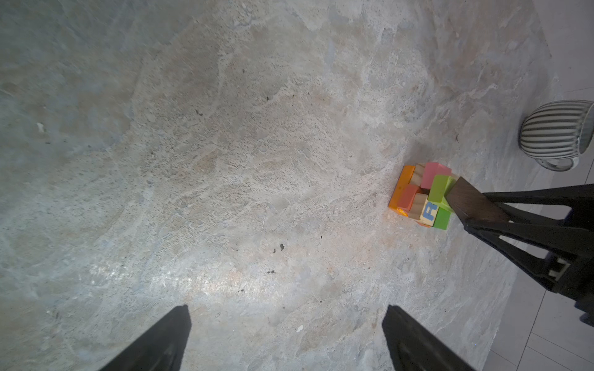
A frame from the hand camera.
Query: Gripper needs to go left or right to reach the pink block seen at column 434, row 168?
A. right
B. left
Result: A
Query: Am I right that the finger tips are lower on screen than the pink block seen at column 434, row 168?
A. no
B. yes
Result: B
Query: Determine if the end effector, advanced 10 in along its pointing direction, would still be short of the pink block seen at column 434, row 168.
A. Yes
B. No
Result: B
